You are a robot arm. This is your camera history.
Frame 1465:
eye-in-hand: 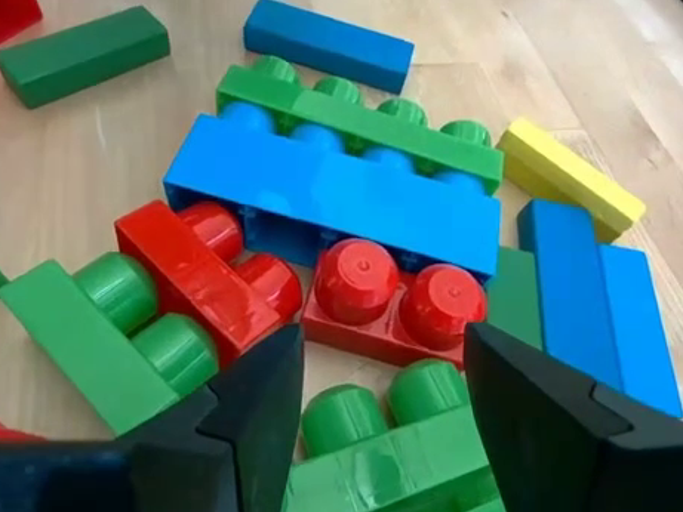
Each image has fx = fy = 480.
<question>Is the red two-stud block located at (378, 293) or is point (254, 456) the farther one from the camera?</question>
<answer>the red two-stud block located at (378, 293)</answer>
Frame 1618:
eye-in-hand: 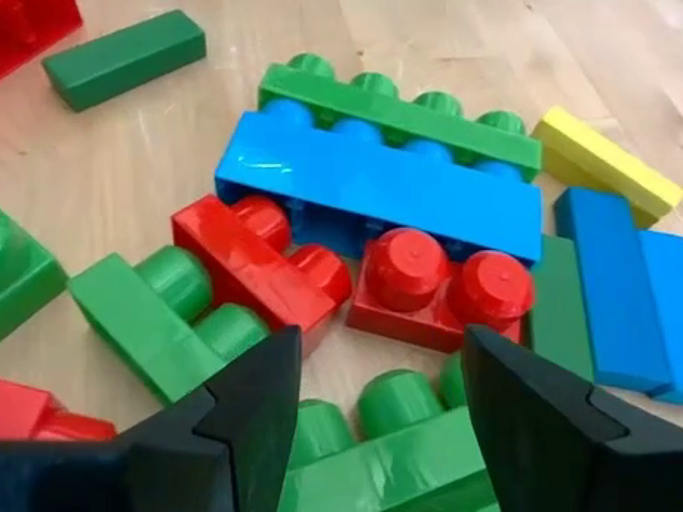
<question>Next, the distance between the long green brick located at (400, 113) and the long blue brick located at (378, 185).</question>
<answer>0.043 meters</answer>
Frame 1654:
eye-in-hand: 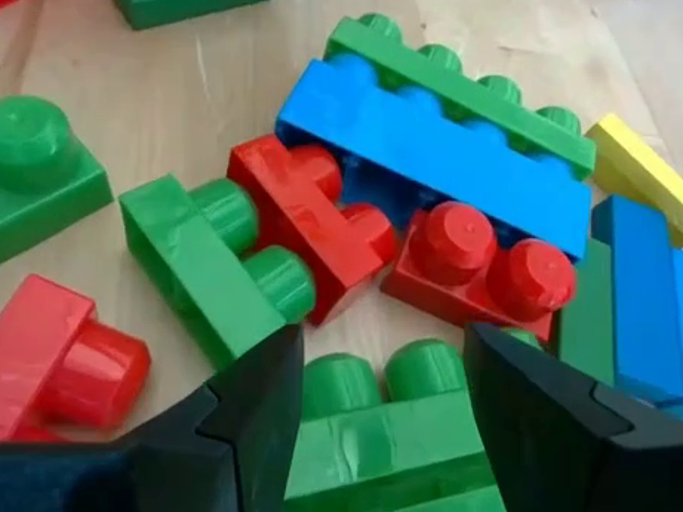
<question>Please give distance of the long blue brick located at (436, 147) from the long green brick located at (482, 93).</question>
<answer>0.043 meters</answer>
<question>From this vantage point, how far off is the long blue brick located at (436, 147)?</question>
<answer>0.189 meters</answer>
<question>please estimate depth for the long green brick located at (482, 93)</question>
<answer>0.210 meters</answer>
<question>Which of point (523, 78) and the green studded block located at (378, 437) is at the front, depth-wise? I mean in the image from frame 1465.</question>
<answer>the green studded block located at (378, 437)</answer>
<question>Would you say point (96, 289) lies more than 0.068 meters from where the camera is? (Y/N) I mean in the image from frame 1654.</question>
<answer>Y</answer>
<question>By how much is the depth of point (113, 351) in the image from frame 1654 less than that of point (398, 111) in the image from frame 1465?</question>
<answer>0.086 meters</answer>
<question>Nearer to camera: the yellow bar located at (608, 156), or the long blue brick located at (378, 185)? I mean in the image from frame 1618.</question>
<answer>the long blue brick</answer>
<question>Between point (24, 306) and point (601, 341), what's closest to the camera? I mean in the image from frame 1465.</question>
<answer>point (24, 306)</answer>
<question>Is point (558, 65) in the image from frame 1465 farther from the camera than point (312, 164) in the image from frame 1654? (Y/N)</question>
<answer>Y</answer>
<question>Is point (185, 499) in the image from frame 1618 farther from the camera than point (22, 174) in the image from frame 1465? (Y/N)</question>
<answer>N</answer>
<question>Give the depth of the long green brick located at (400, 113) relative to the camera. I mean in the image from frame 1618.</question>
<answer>0.211 meters</answer>
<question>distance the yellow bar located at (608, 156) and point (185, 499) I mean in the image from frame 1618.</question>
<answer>0.239 meters</answer>
